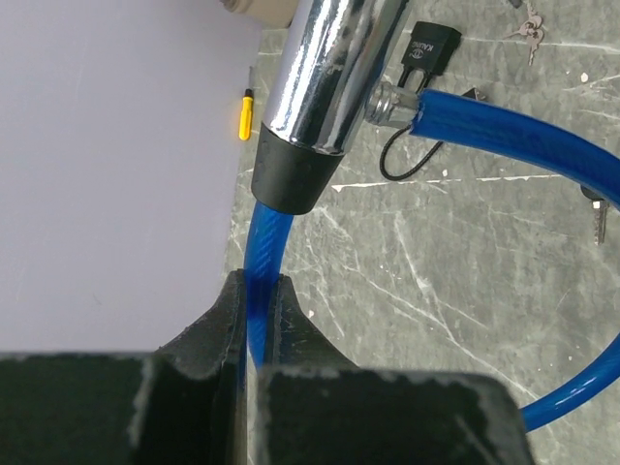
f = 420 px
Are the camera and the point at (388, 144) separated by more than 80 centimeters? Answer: Nope
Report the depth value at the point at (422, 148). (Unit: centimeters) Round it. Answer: 48 centimeters
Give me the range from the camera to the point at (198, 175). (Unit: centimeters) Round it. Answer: 76 centimeters
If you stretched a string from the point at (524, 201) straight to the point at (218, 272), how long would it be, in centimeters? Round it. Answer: 56 centimeters
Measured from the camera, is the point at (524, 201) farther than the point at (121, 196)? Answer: Nope
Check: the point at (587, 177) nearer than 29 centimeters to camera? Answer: Yep
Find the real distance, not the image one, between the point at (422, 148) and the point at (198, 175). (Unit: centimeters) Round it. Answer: 43 centimeters
